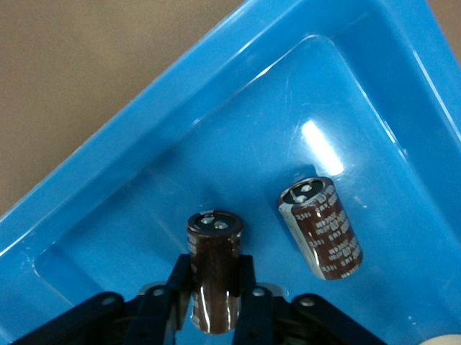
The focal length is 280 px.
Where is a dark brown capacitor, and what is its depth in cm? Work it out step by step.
Pixel: (311, 208)
Edges: (299, 182), (340, 277)
Span in pixels = sqrt((340 - 299)^2 + (277 - 182)^2) = 103 px
Real span: about 5.1 cm
Depth = focal length * real span / span in pixels = 280 * 5.1 / 103 = 13.9 cm
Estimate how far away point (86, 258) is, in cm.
16.7
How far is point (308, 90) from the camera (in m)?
0.14
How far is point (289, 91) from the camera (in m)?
0.14
